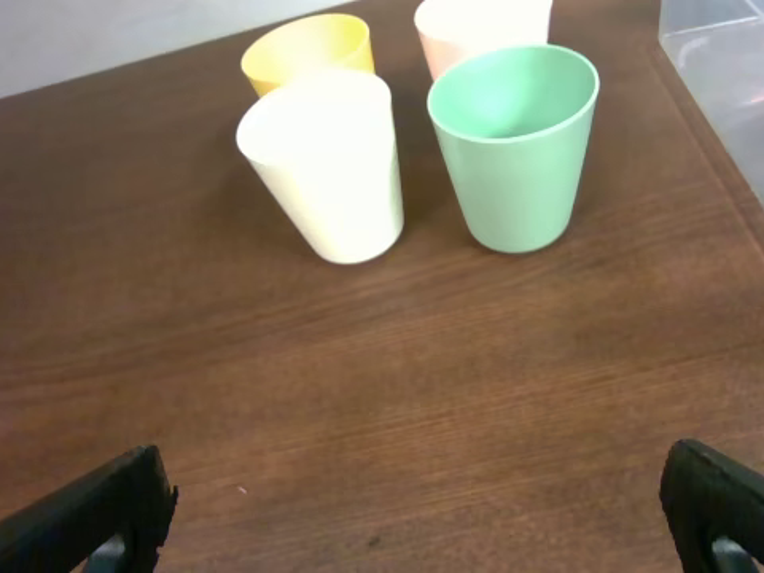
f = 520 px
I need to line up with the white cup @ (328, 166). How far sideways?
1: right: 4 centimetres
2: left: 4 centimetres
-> 2: left: 4 centimetres
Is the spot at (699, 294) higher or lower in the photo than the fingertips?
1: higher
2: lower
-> 1: higher
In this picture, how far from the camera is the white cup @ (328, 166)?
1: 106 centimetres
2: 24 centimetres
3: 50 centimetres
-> 2: 24 centimetres
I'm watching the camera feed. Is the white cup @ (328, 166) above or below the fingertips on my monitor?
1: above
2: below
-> 1: above
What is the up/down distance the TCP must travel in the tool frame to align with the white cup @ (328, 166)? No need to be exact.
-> Up: 2 centimetres.
